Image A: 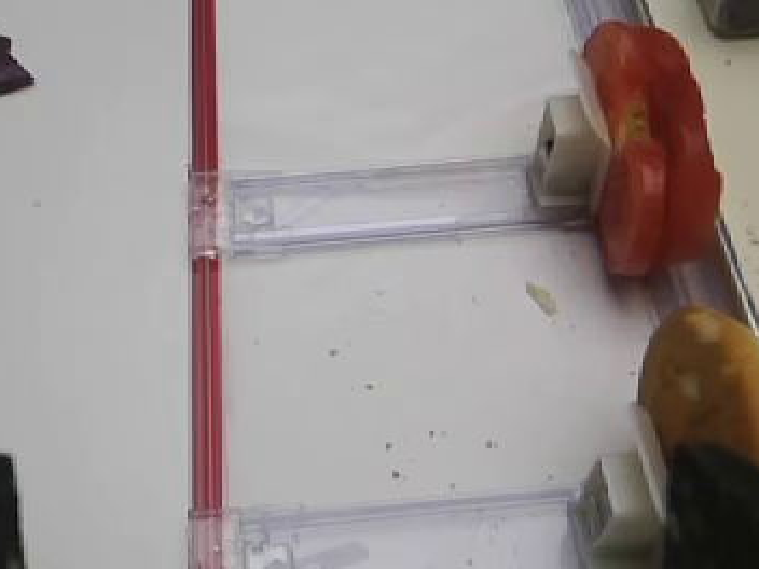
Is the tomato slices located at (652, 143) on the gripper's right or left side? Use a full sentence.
Horizontally, the tomato slices located at (652, 143) are offset from the gripper to the right.
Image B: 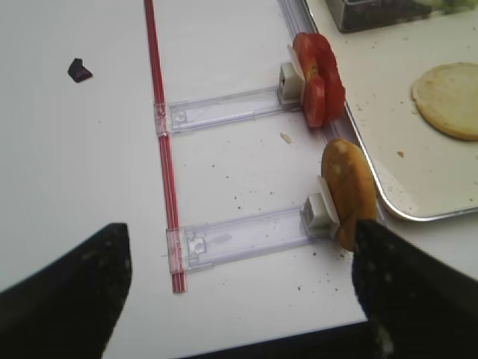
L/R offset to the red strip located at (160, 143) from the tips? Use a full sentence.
Measured left/right from the fingertips, the red strip located at (160, 143) sits 7.9 cm to the left.
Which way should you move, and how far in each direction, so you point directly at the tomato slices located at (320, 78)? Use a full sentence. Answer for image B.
The alignment correction needed for the tomato slices located at (320, 78) in the gripper frame is 7.4 cm to the right and 2.0 cm up.
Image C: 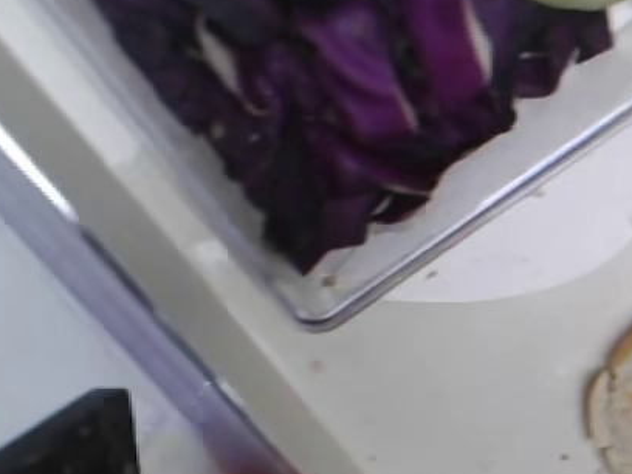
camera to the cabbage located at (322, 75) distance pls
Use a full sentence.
From the lens, the cabbage located at (322, 75) is about 17.9 cm away.
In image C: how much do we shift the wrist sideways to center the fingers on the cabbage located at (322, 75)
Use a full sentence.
The side offset from the fingertips to the cabbage located at (322, 75) works out to 1.9 cm to the left.
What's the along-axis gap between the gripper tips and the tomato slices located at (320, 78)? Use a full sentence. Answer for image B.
Along where the gripper points, the separation between its tips and the tomato slices located at (320, 78) is 23.1 cm.
